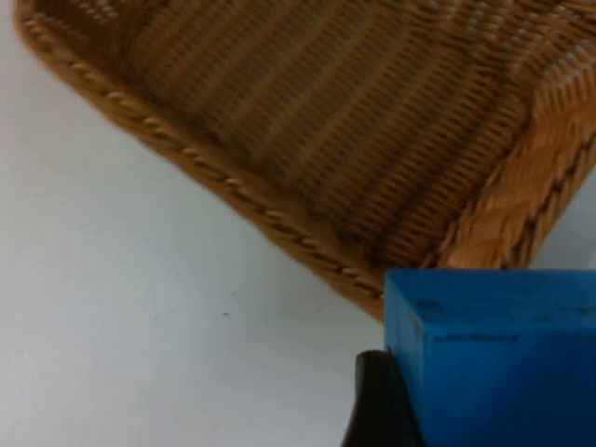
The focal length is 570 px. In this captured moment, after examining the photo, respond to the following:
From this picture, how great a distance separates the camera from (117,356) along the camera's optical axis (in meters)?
0.310

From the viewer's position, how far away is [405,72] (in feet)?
1.118

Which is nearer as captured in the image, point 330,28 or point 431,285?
point 431,285

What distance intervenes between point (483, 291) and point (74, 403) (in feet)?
0.853

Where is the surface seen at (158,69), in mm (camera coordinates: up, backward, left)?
(103, -344, 83)

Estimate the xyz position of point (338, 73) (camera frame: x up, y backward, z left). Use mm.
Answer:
(100, -342, -25)

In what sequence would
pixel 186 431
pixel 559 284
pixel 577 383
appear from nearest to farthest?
pixel 577 383
pixel 559 284
pixel 186 431

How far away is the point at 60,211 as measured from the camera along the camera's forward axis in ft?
1.097

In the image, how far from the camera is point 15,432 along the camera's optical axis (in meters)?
0.301

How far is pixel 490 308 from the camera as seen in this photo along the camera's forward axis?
96mm

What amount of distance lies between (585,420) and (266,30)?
12.33 inches

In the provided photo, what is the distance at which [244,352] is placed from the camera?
0.309 metres

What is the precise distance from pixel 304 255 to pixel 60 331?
0.499 feet

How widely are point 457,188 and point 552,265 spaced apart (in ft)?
0.220

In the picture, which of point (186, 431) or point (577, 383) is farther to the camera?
point (186, 431)

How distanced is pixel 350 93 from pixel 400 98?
0.030 metres

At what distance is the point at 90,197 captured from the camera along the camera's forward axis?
1.103 ft

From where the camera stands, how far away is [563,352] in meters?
0.086

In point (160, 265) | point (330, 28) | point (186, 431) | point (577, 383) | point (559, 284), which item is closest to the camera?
point (577, 383)

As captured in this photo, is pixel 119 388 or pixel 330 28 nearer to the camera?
pixel 119 388

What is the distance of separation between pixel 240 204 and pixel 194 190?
8.0 centimetres

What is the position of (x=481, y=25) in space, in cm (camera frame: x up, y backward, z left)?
(12.2, -32.6, -10.5)

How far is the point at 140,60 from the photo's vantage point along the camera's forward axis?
0.345m
